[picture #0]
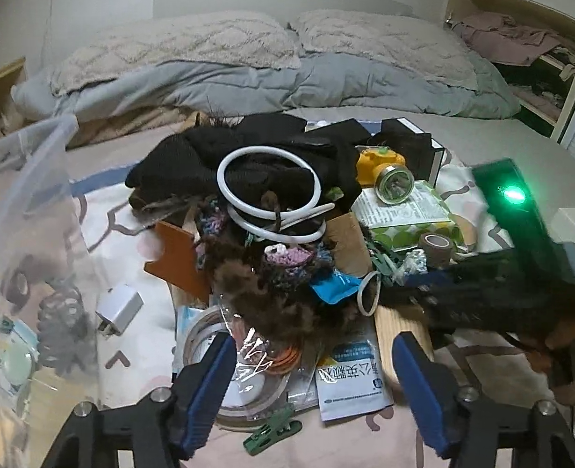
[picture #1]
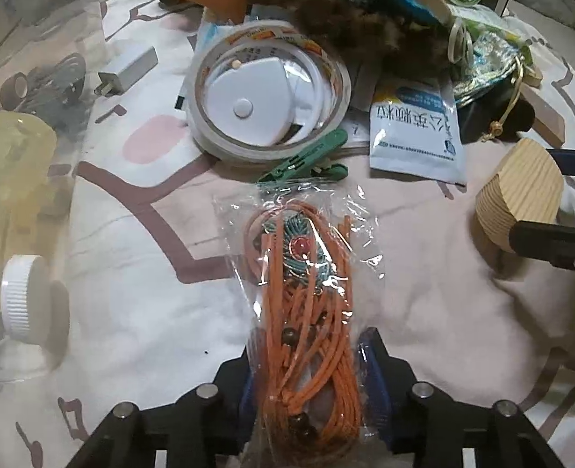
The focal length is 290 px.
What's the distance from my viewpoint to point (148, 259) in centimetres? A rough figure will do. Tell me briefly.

14 centimetres.

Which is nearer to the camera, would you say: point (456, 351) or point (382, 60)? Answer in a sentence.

Point (456, 351) is closest.

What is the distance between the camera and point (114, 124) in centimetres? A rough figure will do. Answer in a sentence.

The depth is 18 centimetres.

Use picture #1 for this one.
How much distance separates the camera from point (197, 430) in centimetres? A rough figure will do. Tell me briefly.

Roughly 6 centimetres from the viewpoint.

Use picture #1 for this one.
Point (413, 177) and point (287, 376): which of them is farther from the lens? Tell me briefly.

Probably point (413, 177).

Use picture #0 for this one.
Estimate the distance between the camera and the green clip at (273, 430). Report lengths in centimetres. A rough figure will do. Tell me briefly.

Estimated at 18 centimetres.

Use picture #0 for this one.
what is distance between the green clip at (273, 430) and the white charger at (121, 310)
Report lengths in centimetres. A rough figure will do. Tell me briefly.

About 19 centimetres, straight-line.

